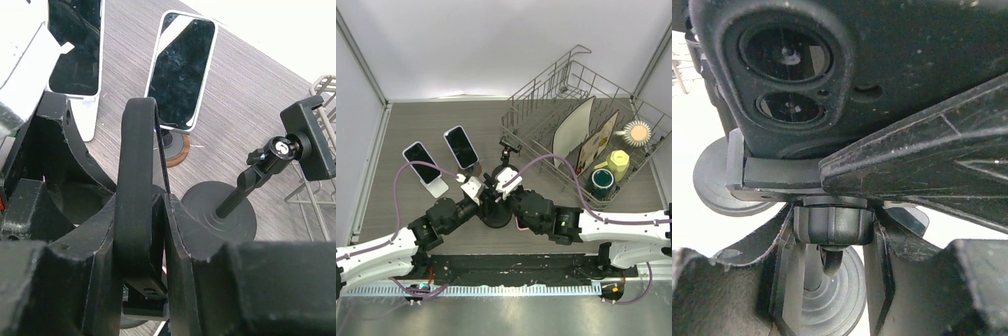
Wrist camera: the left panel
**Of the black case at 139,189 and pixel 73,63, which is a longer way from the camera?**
Probably pixel 73,63.

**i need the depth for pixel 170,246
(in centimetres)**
Looks like 9.7 centimetres.

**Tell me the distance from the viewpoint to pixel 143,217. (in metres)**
0.091 metres, roughly.

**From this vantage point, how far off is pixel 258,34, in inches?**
Approximately 26.2 inches.

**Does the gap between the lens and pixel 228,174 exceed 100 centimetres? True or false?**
False.

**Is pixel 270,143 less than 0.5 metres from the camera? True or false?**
True.

